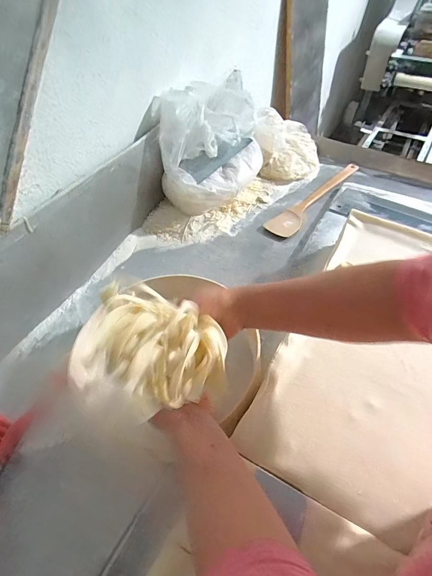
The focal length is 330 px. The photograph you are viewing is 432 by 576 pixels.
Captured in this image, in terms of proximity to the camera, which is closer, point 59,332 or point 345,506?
point 345,506

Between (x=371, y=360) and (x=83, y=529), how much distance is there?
0.46 metres

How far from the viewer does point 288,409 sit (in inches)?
16.36

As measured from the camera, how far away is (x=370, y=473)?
0.37 metres

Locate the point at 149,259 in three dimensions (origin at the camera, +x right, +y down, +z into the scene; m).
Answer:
(-0.153, -0.065, 0.748)

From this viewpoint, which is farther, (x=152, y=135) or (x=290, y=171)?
(x=290, y=171)

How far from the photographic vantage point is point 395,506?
1.160 feet

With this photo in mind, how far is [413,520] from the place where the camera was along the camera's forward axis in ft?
1.13

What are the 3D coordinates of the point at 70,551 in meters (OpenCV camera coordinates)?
(-0.194, 0.351, 0.434)

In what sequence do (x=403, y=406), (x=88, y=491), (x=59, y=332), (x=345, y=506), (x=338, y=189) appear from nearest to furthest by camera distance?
(x=345, y=506) → (x=403, y=406) → (x=88, y=491) → (x=59, y=332) → (x=338, y=189)

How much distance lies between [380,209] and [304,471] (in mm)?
676

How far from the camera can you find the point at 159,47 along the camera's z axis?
2.131 feet

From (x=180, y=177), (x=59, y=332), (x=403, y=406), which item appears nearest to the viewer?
(x=403, y=406)

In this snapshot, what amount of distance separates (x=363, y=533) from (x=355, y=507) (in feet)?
0.08

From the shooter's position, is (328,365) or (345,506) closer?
(345,506)

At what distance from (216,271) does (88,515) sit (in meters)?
0.48

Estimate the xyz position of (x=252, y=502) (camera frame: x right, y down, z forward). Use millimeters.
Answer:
(33, 191, 290)

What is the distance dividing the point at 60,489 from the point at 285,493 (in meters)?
0.33

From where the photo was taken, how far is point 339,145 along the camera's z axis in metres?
0.97

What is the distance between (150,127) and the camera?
0.72m

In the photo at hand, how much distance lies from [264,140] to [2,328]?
74.7 cm

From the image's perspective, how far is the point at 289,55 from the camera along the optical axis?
1138mm

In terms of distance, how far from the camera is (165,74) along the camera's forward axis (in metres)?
0.69
